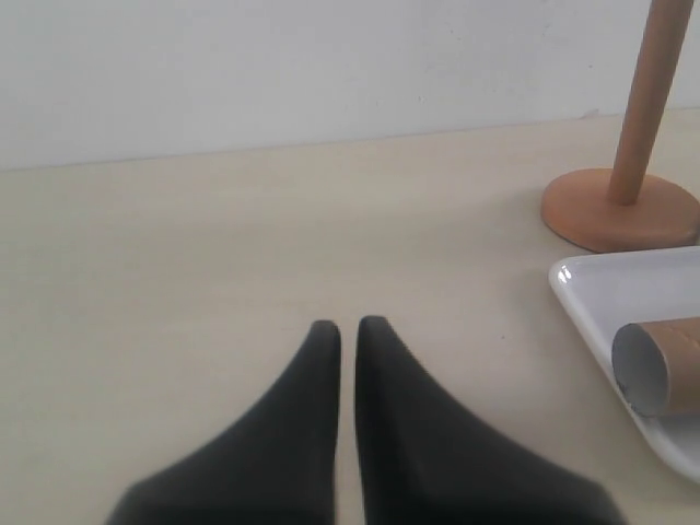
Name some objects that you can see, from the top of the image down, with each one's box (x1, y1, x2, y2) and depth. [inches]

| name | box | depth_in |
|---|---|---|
| brown stand | [541, 0, 700, 252] | 18.4 |
| brown cylinder | [607, 0, 693, 206] | 15.5 |
| white tray | [549, 247, 700, 482] | 15.7 |
| brown cylinder | [611, 317, 700, 417] | 10.7 |

